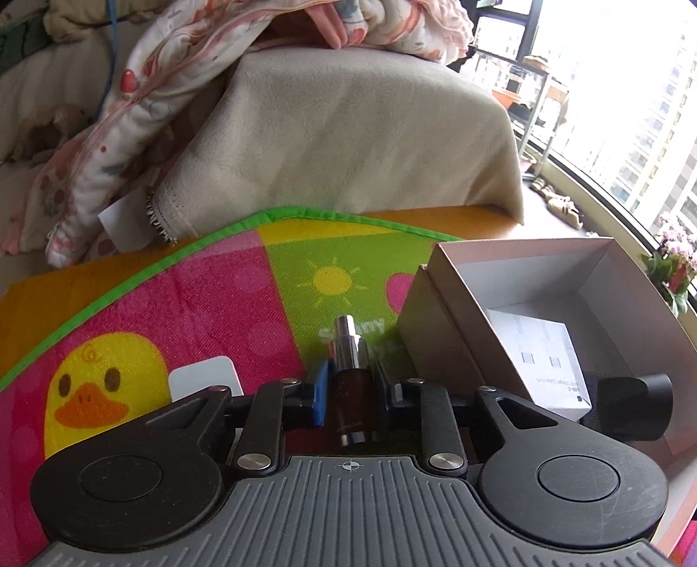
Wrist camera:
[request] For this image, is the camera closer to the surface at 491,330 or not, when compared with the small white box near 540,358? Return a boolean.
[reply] true
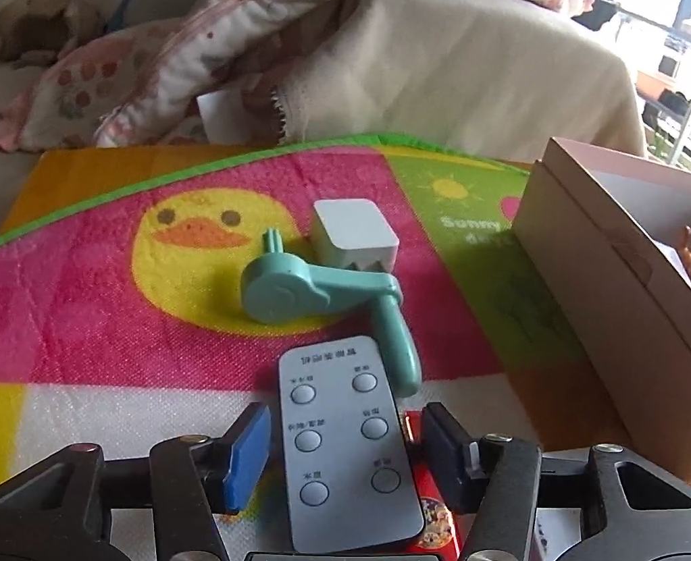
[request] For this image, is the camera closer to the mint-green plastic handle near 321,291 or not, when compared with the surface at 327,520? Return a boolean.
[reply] false
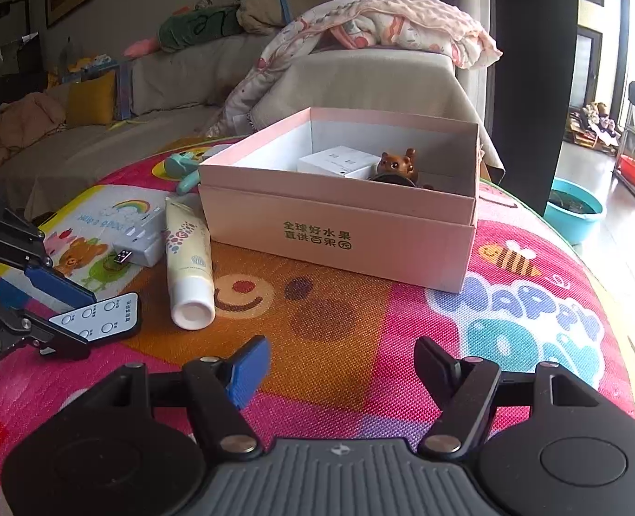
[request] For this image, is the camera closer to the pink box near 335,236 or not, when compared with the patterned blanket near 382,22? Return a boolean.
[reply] true
